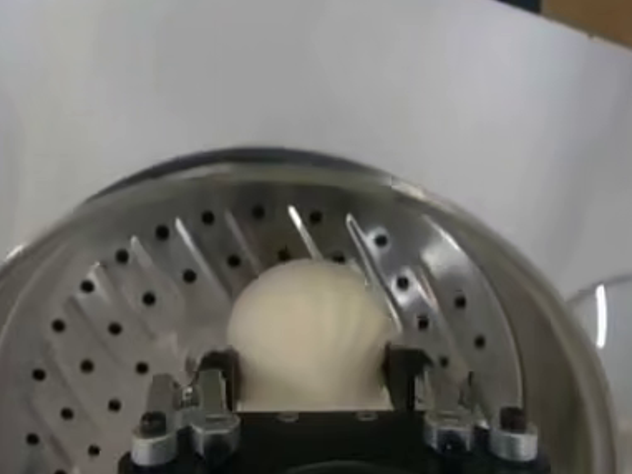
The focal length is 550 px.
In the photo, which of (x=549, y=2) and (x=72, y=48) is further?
(x=549, y=2)

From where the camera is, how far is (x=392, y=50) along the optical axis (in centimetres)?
40.6

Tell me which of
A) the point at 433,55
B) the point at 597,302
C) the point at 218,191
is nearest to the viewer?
the point at 218,191

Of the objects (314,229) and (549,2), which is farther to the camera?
(549,2)

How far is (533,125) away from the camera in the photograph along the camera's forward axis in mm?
433

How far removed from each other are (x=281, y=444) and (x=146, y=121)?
0.296 meters

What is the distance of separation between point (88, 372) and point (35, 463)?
58mm

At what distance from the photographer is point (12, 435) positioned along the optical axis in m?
0.267

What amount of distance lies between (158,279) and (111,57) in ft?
0.647

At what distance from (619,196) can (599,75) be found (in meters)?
0.099

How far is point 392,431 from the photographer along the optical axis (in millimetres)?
159

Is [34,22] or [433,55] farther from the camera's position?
[433,55]

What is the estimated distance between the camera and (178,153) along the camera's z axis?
15.58 inches

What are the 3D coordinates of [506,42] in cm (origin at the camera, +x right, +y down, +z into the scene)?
(14.4, -14.7, 41.8)

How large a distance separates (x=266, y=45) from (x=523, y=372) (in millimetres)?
273

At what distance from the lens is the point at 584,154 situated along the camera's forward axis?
0.443 meters

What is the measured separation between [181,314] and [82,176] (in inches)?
7.04

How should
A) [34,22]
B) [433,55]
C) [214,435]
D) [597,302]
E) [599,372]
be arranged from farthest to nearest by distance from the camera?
[597,302] → [433,55] → [34,22] → [599,372] → [214,435]

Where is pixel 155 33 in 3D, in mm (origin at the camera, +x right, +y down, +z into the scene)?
(-113, -143, 377)

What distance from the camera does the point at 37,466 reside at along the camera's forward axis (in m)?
0.275

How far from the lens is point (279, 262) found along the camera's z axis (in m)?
0.269

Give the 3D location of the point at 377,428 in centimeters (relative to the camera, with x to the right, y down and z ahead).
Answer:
(1.8, 5.6, 16.0)

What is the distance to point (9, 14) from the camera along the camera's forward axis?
14.16 inches
